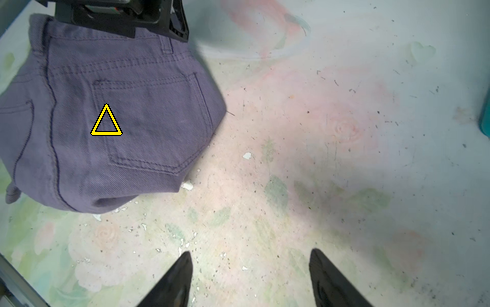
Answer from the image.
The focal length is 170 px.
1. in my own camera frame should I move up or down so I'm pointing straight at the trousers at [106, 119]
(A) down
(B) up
B
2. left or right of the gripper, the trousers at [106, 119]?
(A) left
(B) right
A
